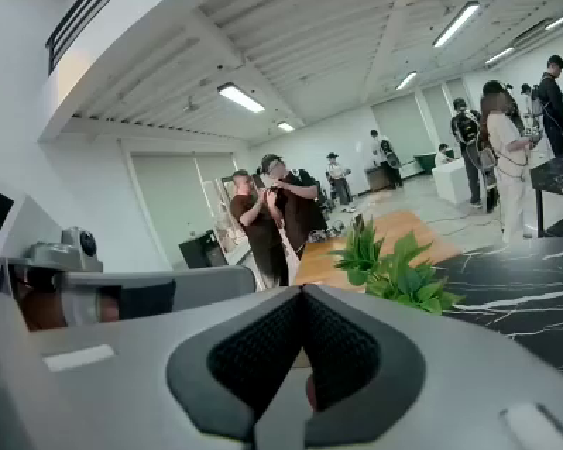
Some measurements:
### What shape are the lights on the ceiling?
They are long, narrow rectangles.

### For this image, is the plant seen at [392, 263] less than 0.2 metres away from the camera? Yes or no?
no

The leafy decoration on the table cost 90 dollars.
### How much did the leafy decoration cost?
90 dollars

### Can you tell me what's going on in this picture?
Several people are standing around a bright white room with tables and equipment, seen from behind a dark two-fingered gripper with leafy greenery nearby.

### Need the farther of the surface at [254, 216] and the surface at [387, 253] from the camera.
the surface at [254, 216]

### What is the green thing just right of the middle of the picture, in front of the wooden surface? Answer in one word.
Plant

